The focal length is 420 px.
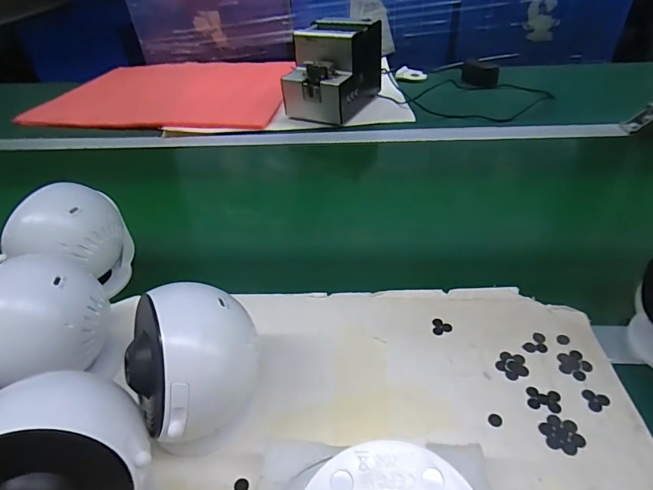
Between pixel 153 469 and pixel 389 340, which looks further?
pixel 389 340

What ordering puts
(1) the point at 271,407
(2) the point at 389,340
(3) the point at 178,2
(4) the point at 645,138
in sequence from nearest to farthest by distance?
(1) the point at 271,407 → (2) the point at 389,340 → (4) the point at 645,138 → (3) the point at 178,2

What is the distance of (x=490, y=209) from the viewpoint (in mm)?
1218

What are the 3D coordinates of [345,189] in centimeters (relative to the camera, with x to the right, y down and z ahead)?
(6.1, -17.5, 132.4)

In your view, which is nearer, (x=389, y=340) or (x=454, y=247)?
(x=389, y=340)

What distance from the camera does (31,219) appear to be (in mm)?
401

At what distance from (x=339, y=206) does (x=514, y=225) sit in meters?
0.523

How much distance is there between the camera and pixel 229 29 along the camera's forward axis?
106.6 centimetres

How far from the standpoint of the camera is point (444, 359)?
14.80 inches

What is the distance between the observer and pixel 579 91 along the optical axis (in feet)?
2.630

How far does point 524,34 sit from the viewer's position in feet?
3.428

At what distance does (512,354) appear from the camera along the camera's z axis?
37.7 cm

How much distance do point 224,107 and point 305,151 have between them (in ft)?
1.304

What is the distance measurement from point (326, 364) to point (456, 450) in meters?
0.133

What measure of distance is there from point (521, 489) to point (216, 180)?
1.171m

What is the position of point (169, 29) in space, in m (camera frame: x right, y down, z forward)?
(-0.401, -0.550, 1.063)

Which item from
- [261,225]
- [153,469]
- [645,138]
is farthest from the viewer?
[261,225]

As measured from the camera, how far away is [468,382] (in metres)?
0.359

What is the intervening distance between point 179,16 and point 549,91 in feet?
2.887

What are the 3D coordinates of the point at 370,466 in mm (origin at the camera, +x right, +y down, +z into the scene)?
(19, 97, 185)

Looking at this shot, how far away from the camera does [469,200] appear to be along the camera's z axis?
1242mm

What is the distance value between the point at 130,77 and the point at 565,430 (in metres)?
1.112

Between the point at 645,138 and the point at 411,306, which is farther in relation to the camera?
the point at 645,138
